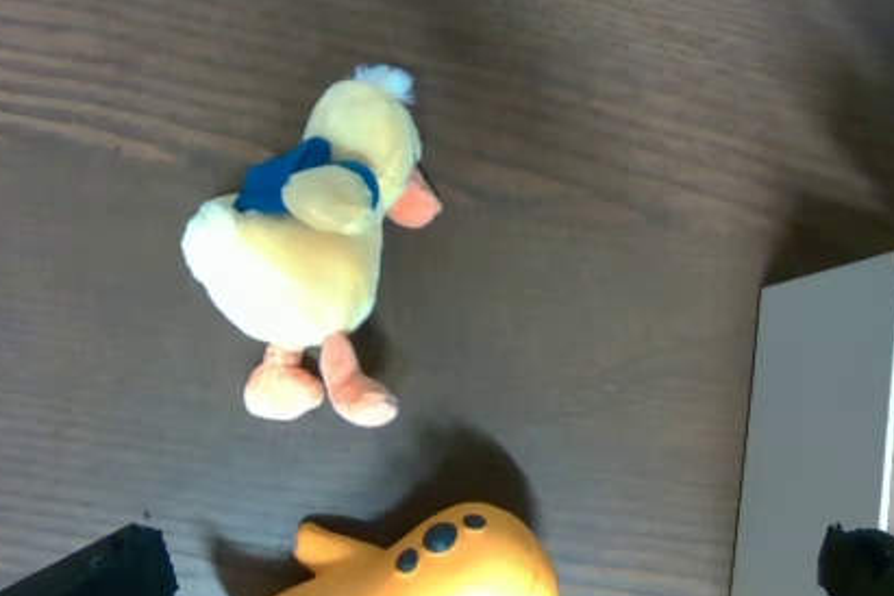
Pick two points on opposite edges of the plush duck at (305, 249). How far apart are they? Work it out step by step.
True size ≈ 14.4 cm
Edges: (268, 418), (343, 81)
Size in pixels = sqrt((343 - 268)^2 + (418 - 81)^2) = 345 px
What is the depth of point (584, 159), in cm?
35.3
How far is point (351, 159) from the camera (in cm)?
27.6
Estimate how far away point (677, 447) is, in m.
0.345
